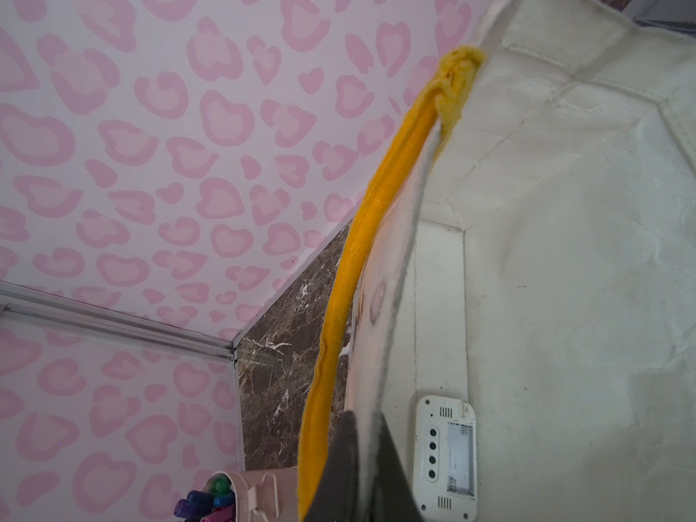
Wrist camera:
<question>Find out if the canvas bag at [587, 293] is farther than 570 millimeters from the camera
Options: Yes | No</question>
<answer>No</answer>
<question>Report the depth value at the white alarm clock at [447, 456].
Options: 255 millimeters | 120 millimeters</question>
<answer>255 millimeters</answer>
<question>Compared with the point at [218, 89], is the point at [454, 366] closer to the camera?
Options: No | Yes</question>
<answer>Yes</answer>
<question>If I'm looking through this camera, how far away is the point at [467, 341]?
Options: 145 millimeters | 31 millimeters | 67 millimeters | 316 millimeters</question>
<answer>316 millimeters</answer>
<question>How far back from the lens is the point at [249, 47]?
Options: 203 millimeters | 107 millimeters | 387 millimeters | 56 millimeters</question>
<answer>387 millimeters</answer>
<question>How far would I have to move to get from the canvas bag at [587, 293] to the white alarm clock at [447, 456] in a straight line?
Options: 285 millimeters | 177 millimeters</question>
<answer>177 millimeters</answer>
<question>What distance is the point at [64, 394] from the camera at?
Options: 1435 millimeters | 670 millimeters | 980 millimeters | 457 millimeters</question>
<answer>457 millimeters</answer>
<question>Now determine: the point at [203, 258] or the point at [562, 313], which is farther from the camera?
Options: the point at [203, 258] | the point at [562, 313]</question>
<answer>the point at [203, 258]</answer>
